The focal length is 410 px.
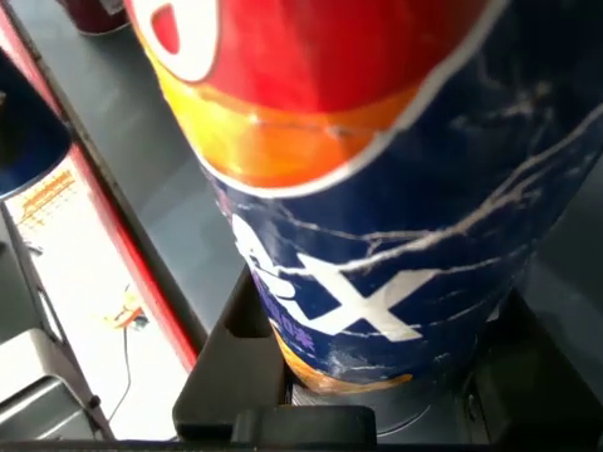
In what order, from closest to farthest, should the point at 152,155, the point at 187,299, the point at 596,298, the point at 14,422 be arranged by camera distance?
1. the point at 596,298
2. the point at 187,299
3. the point at 152,155
4. the point at 14,422

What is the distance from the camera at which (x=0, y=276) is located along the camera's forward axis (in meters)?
0.407

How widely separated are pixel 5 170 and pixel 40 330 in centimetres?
23.5

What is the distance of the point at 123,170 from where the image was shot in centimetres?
25.1

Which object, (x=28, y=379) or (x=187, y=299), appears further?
(x=28, y=379)

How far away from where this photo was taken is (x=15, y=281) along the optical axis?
404 millimetres

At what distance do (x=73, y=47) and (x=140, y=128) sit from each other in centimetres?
12.1

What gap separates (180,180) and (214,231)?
4.3 centimetres

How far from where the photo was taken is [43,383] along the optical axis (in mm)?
351

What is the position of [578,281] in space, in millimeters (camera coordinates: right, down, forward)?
(119, 24, 165)

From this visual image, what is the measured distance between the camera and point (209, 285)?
202 mm

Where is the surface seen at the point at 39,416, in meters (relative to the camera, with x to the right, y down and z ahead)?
(-0.213, 0.155, 0.352)

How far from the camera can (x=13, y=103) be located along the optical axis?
0.614 feet

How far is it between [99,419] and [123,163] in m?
0.242

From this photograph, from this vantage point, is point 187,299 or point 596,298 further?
point 187,299

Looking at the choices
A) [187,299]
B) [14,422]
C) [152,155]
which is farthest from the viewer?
[14,422]

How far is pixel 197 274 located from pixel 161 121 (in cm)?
11.4

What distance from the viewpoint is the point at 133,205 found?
23.6 cm

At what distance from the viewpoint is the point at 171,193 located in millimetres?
235

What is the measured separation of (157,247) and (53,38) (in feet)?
0.773

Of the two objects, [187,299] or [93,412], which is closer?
[187,299]

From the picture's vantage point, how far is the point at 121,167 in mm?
253

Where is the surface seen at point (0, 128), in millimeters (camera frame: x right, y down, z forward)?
(-127, -41, 184)
